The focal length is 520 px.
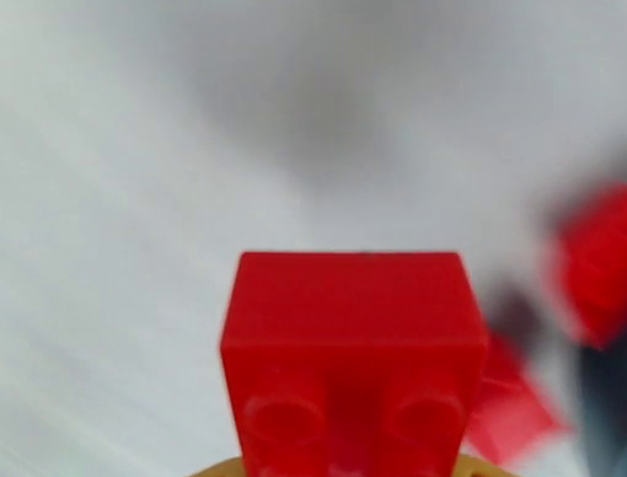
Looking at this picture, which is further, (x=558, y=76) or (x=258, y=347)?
(x=558, y=76)

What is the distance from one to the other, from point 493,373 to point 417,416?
0.10 m

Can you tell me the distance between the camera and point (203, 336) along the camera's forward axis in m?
0.16

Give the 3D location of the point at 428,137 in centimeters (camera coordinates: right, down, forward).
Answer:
(3.3, -2.9, 14.3)

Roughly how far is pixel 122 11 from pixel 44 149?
0.04 metres

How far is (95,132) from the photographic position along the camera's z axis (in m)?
0.13

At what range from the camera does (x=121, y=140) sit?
0.13 metres

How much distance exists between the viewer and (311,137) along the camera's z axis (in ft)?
0.46

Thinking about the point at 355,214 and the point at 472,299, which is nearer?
the point at 472,299

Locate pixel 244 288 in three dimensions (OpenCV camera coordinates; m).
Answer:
(-0.009, 0.006, 0.066)

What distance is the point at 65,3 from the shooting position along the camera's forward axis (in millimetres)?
112

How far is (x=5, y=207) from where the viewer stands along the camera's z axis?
0.433 feet

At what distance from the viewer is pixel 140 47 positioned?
0.12 meters

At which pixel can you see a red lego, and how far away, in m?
[353,369], 0.058 m

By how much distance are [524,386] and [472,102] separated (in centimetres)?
9.1

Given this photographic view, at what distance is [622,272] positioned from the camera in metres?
0.15

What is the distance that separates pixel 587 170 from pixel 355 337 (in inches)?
5.32

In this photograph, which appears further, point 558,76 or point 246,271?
point 558,76
